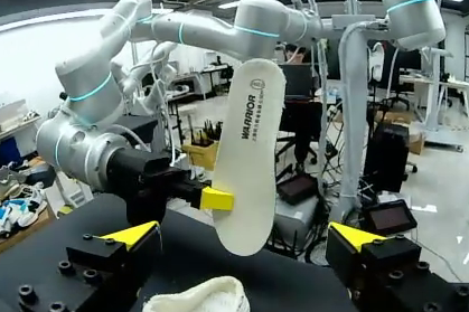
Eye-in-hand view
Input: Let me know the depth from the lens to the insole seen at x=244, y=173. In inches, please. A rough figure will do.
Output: 11 in.
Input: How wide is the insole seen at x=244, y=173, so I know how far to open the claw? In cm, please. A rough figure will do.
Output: 7 cm.
